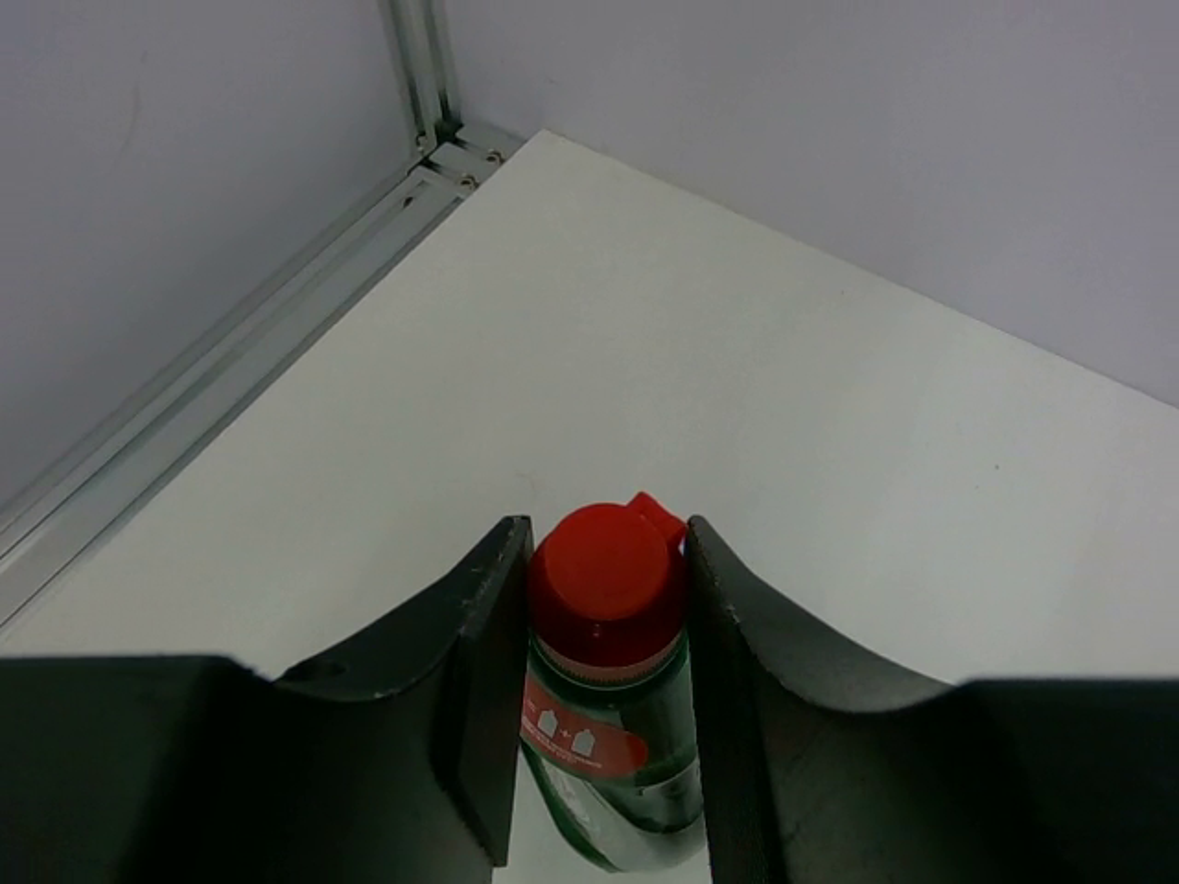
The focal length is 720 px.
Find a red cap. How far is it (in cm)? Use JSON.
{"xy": [608, 569], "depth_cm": 12.4}
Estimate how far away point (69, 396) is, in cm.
39.1
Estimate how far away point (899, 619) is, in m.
0.32
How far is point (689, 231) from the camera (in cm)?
44.9
